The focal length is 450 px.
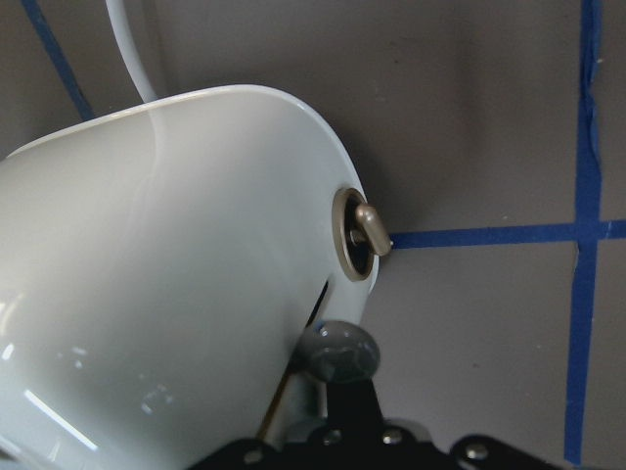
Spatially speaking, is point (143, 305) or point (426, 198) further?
point (426, 198)

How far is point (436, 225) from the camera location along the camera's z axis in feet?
0.74

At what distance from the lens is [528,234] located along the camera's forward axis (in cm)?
21.3

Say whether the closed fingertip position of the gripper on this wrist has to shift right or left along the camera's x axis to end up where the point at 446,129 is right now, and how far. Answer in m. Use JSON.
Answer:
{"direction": "right", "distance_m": 0.045}

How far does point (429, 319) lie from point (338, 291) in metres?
0.10

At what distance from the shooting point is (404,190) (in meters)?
0.22

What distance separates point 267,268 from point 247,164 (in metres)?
0.04

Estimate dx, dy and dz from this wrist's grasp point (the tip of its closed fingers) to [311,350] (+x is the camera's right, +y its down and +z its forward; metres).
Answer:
(-0.013, -0.022, -0.015)

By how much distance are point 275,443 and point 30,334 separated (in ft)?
0.23

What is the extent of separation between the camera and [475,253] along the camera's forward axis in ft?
0.74

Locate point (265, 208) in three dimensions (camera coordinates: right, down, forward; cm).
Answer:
(-1.7, -0.8, 14.8)

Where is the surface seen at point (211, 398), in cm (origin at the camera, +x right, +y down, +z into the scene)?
(-2.8, 4.3, 11.6)

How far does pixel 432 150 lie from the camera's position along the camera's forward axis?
0.20 m

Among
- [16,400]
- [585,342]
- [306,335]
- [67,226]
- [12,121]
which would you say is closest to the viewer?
[16,400]

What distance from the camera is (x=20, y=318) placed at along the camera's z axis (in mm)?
100

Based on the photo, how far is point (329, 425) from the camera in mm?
119

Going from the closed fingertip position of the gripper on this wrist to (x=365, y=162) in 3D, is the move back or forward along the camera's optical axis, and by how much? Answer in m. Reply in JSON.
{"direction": "forward", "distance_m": 0.057}

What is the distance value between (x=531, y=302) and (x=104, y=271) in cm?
20.6

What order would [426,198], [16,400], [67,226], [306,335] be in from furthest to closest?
[426,198] → [306,335] → [67,226] → [16,400]

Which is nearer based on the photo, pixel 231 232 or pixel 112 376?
pixel 112 376

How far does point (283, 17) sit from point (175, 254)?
0.12 m

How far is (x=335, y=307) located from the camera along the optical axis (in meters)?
0.17

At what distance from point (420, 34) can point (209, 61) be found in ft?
0.32

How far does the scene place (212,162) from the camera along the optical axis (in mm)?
147

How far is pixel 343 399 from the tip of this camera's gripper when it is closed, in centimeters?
2.6

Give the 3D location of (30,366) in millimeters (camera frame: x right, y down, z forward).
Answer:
(-62, 29, 97)

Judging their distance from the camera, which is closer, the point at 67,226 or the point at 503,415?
the point at 67,226
